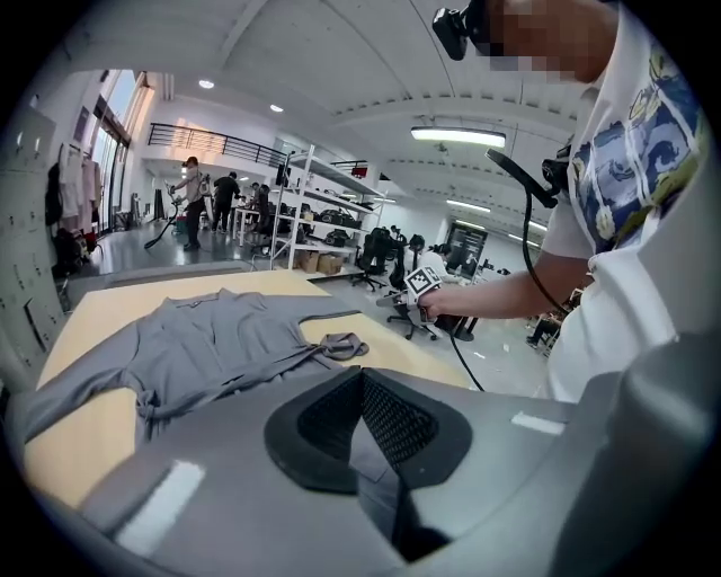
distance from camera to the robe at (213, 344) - 12 in
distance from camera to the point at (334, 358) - 16 in
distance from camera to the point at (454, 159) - 102 in
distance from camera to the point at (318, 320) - 22 in
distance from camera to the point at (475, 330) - 101 in
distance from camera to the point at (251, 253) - 110 in
